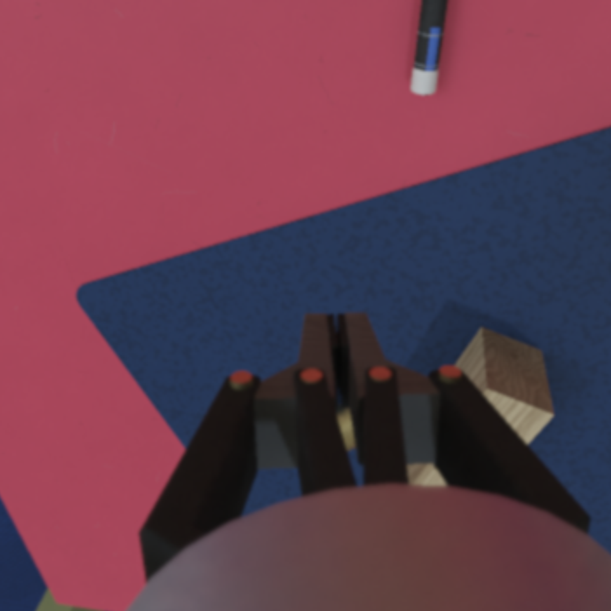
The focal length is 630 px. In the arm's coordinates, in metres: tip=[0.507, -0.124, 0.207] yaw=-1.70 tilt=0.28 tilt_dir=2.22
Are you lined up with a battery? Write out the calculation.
Battery: at (430, 35)
Where the gripper would land: (378, 130)
Error right in the picture ≈ 0.020 m
Error up in the picture ≈ 0.047 m
Picture right, in the arm's axes = (cos(yaw), sin(yaw)) = (cos(-1.70), sin(-1.70)) = (-0.129, -0.992)
Picture up, in the arm's axes = (-sin(yaw), cos(yaw)) = (0.992, -0.129)
Move = error right × picture right + error up × picture up = 0.020 × (-0.129, -0.992) + 0.047 × (0.992, -0.129) = (0.044, -0.026) m
Goal = tip + move = (0.507, -0.124) + (0.044, -0.026) = (0.551, -0.150) m
Length of the move = √(0.044² + (-0.026)²) = 0.051 m
Lined up (within 0.02 m)? 0.051 ≥ 0.02, so no
